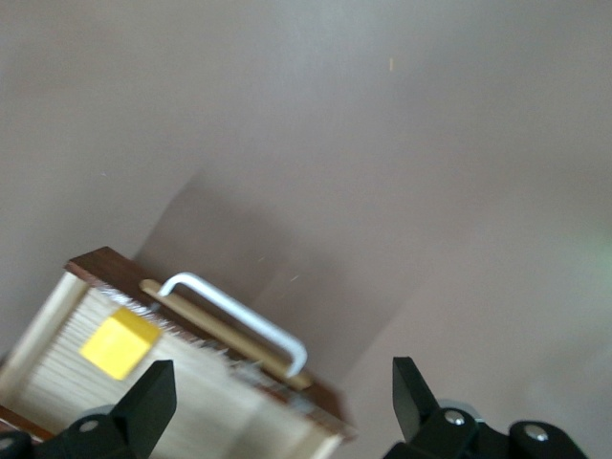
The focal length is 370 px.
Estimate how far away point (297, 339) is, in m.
0.54
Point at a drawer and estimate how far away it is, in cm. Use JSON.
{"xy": [191, 403], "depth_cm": 42.7}
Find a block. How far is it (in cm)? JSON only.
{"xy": [119, 343], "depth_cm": 35.7}
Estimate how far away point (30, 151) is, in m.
0.47
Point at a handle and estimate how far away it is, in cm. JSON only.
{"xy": [246, 316], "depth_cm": 38.0}
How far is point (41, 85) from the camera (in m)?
0.46
